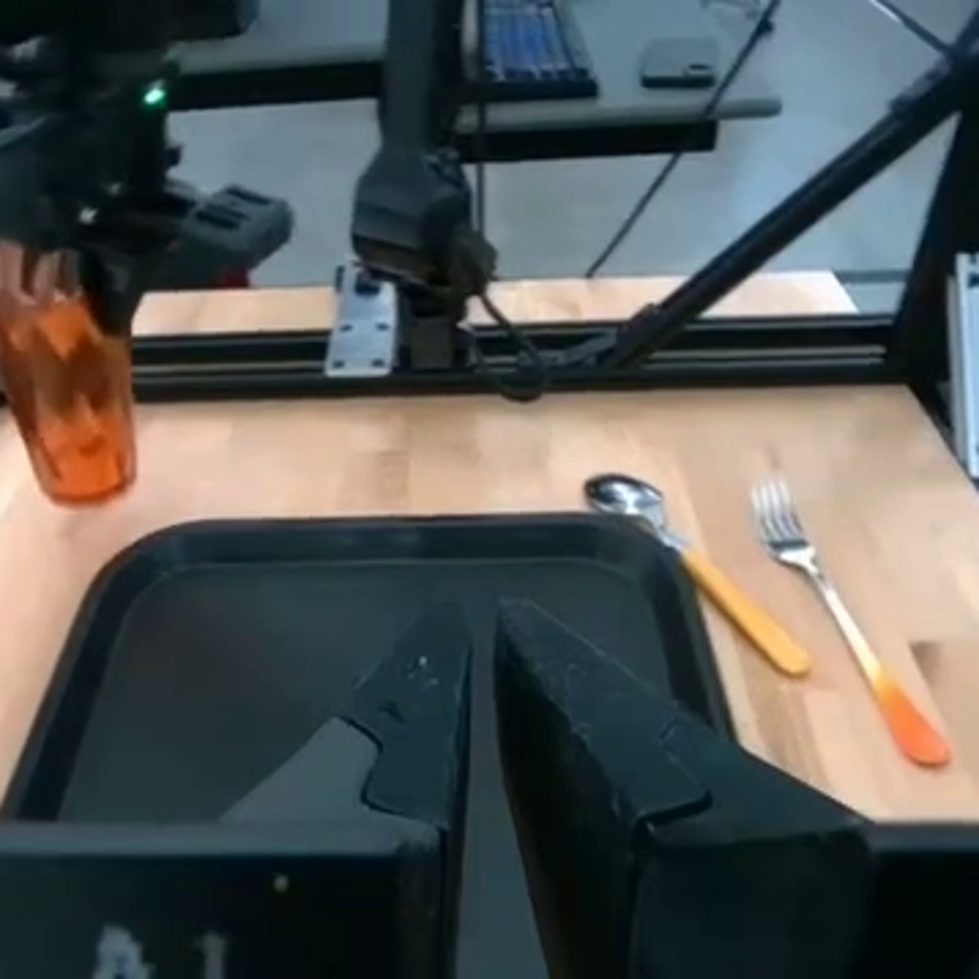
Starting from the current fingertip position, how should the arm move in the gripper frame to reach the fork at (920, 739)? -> 24.7 cm right / 20.5 cm down / 27.4 cm forward
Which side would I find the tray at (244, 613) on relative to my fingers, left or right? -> left
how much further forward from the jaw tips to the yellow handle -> about 34.9 cm
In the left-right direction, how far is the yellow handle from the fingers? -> 18.5 cm right
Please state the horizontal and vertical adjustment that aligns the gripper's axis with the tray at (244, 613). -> 10.5 cm left / 18.8 cm down
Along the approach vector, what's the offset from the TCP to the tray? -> about 37.8 cm
